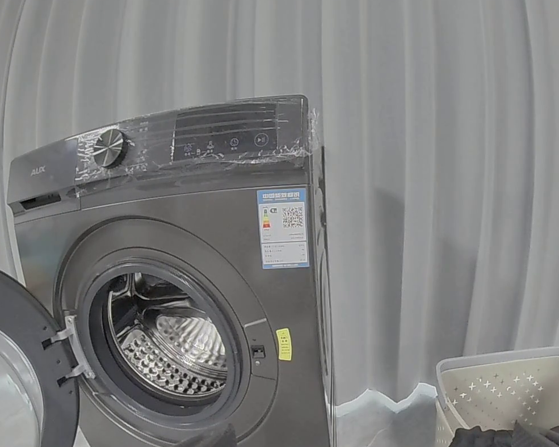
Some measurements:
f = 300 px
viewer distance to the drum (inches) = 29.7
